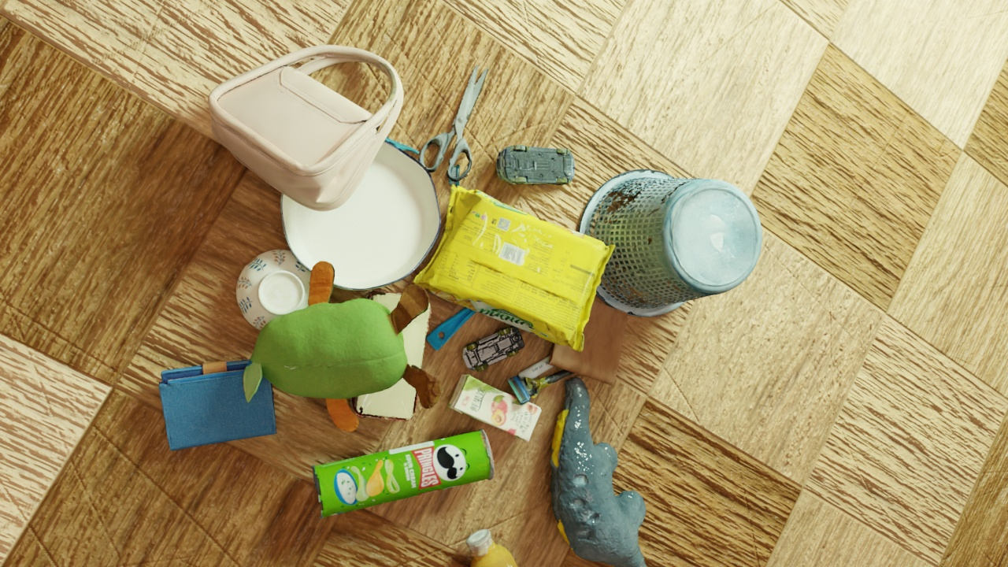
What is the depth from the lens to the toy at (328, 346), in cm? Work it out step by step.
Opposite edges: (242, 384), (437, 384)
Actual span across the view ≈ 23.9 cm
Apparent span = 437 − 242 = 195 px
Focal length ≈ 720 px
Depth = focal length × actual span ÷ apparent span = 720 × 23.9 ÷ 195 = 88.2 cm
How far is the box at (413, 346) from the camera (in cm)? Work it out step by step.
Opposite edges: (399, 293), (377, 417)
Actual span across the view ≈ 16.8 cm
Apparent span = √((399 − 377)² + (417 − 293)²) = 126 px
Depth = focal length × actual span ÷ apparent span = 720 × 16.8 ÷ 126 = 96.0 cm
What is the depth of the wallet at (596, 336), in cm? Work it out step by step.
Opposite edges: (604, 302), (580, 376)
Actual span across the view ≈ 11.3 cm
Apparent span = √((604 − 580)² + (376 − 302)²) = 78 px
Depth = focal length × actual span ÷ apparent span = 720 × 11.3 ÷ 78 = 104.3 cm
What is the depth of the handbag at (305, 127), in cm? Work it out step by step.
Opposite edges: (209, 105), (402, 105)
Actual span across the view ≈ 24.5 cm
Apparent span = 402 − 209 = 193 px
Depth = focal length × actual span ÷ apparent span = 720 × 24.5 ÷ 193 = 91.4 cm
